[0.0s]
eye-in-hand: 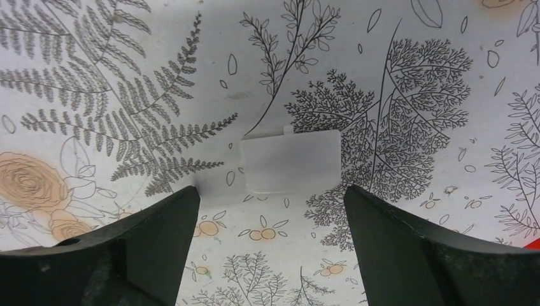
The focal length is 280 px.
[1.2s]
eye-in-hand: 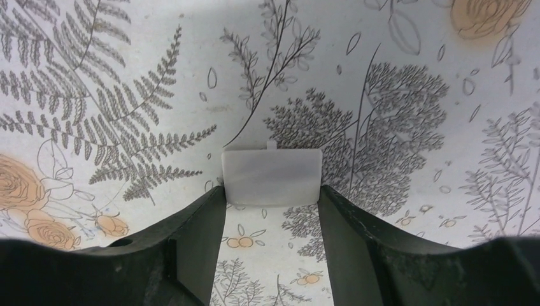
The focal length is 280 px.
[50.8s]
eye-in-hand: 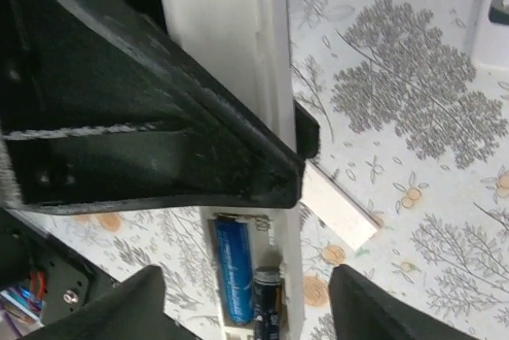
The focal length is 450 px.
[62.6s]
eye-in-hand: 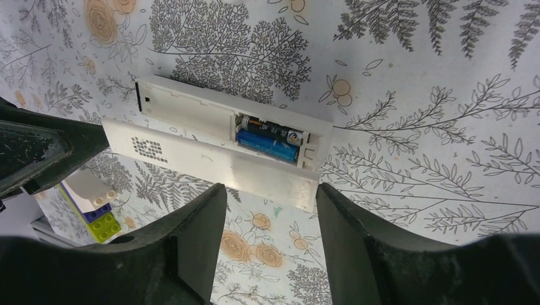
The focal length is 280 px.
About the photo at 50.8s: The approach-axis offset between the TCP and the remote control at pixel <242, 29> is 3 cm.
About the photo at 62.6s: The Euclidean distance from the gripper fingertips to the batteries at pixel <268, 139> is 4 cm.
